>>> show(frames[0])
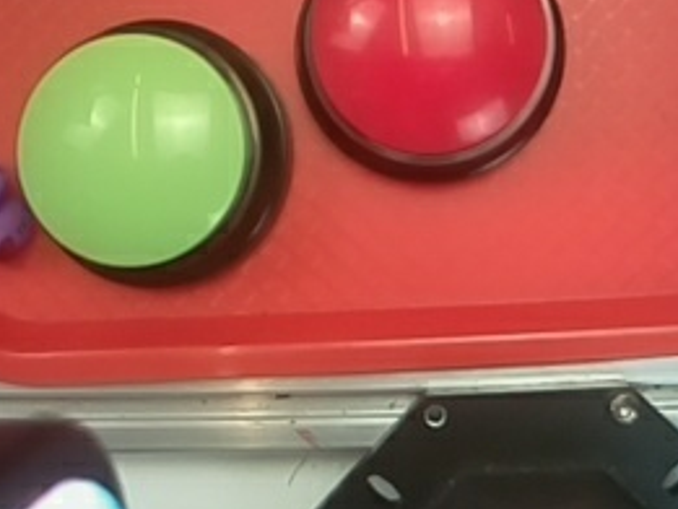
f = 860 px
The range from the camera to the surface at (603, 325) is 0.273 m.
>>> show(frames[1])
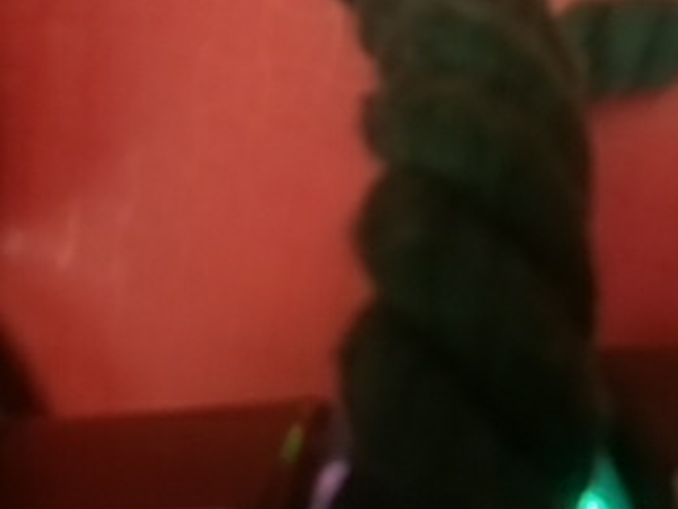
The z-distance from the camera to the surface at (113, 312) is 0.127 m.
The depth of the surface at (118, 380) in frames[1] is 0.129 m.
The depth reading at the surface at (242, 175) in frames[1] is 0.119 m.
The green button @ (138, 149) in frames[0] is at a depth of 0.261 m.
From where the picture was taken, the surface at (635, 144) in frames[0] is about 0.279 m away.
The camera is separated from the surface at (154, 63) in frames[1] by 0.118 m.
